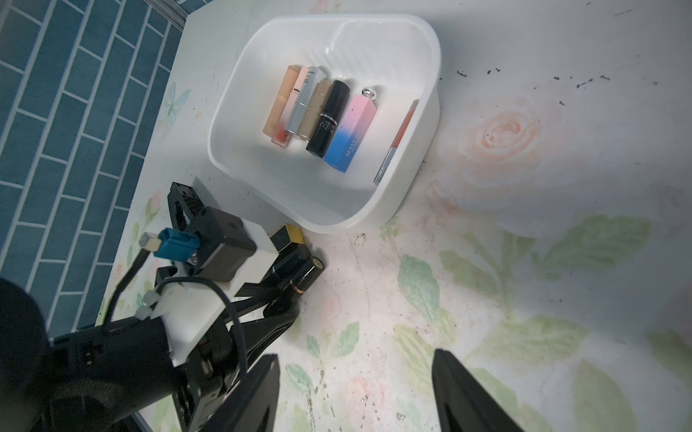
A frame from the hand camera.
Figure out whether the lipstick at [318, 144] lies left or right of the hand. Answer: Easy: left.
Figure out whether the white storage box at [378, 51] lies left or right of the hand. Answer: Easy: right.
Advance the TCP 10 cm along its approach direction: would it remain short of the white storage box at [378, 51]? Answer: Yes
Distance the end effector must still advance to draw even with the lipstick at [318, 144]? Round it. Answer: About 20 cm.
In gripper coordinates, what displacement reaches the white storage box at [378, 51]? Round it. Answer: Move 2 cm right, 12 cm up and 20 cm forward.
